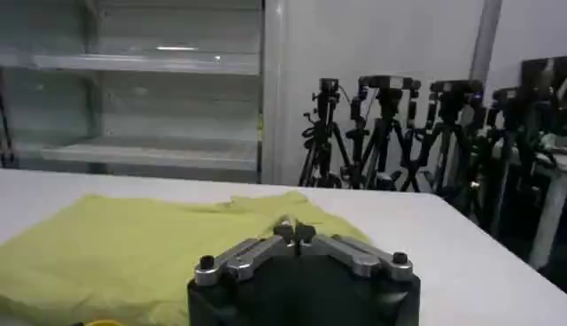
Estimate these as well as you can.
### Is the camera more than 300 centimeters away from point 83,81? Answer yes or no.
No.

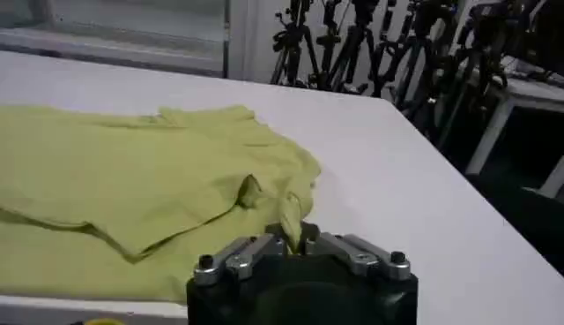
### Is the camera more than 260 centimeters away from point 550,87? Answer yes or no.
No.

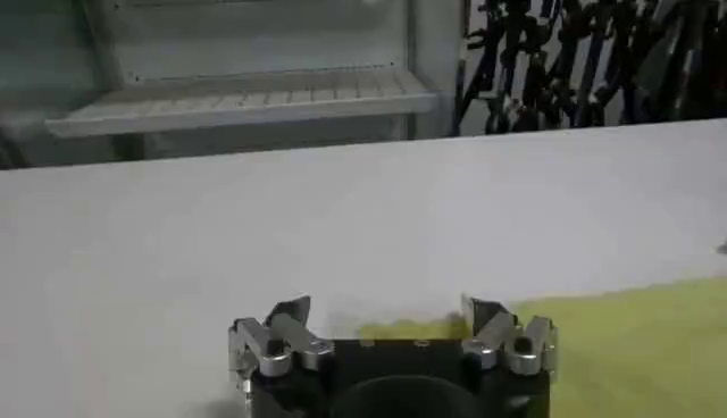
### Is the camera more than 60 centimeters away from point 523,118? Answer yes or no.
Yes.

